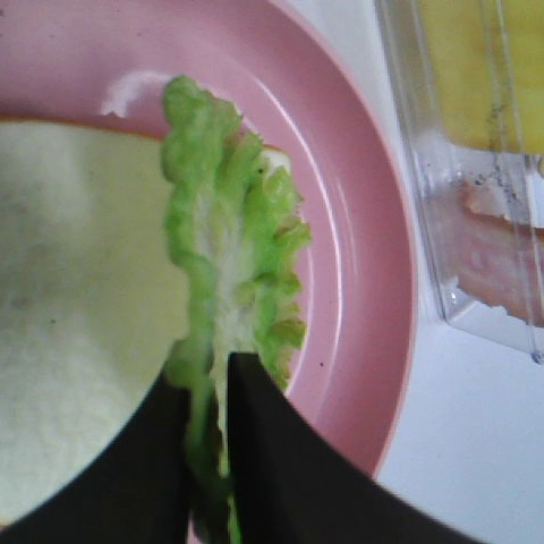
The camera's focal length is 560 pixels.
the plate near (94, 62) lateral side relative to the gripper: left
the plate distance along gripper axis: 6.2 centimeters
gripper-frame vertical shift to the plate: up 6.5 centimeters
